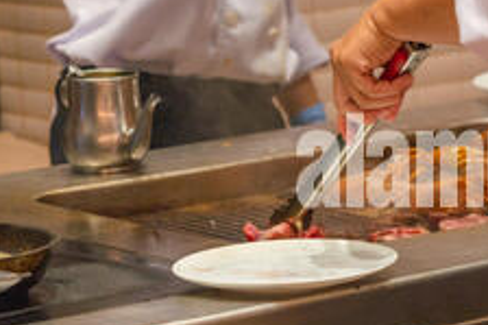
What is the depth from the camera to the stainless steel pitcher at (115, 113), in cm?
236.9
